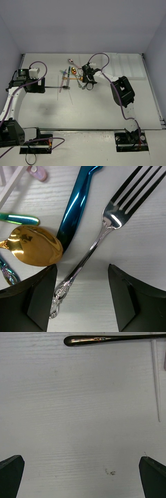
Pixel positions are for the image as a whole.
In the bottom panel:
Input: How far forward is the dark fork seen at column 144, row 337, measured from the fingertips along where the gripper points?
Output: approx. 0.167 m
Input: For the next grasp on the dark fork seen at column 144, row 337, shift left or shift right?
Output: right
